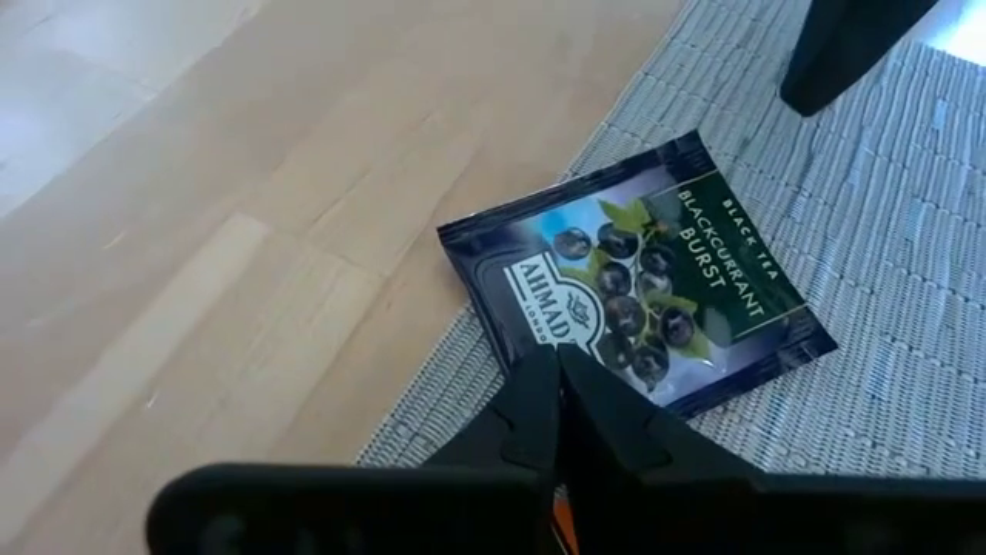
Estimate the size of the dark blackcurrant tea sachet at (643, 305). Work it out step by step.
Actual size ≈ 6.0 cm
Edge pixels: (583, 175), (694, 413)
Size in pixels = √((694 − 583)² + (413 − 175)²) = 263 px
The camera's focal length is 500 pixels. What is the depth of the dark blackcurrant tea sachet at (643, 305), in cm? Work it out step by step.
Depth = focal length × actual size / size in pixels = 500 × 6.0 / 263 = 11.4 cm
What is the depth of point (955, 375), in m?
0.115
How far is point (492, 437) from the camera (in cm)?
6.5
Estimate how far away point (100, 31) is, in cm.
14.6
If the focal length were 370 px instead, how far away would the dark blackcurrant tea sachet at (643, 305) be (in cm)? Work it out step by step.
Depth = focal length × actual size / size in pixels = 370 × 6.0 / 263 = 8.4 cm
